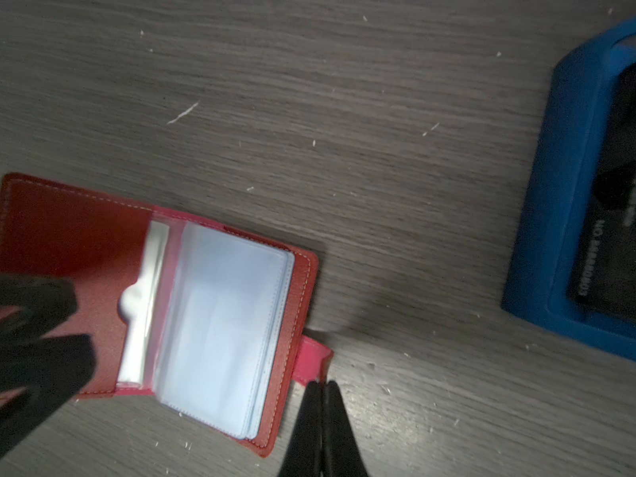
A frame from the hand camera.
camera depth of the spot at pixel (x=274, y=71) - 0.146 meters
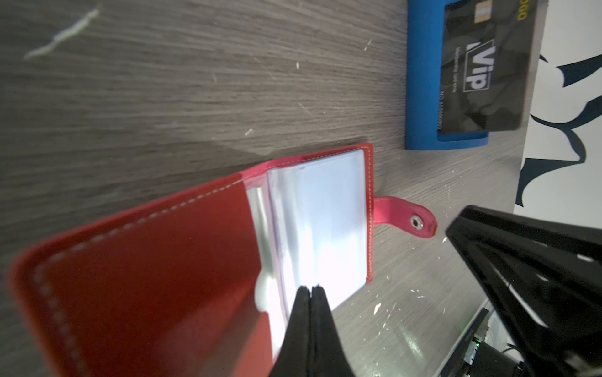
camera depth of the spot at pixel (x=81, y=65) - 0.064 meters
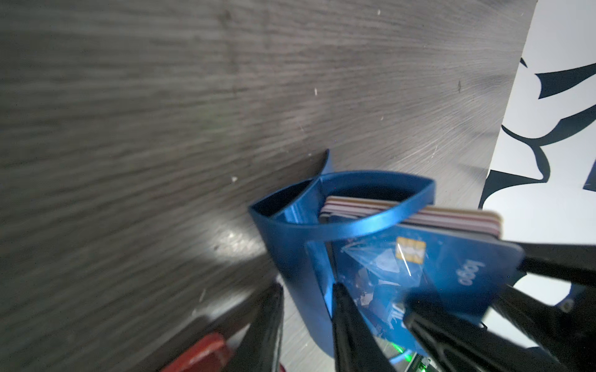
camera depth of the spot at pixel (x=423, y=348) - 0.085 meters
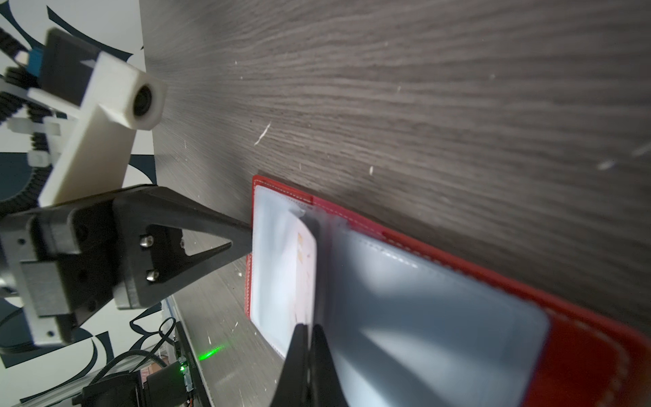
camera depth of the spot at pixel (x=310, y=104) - 0.106 meters
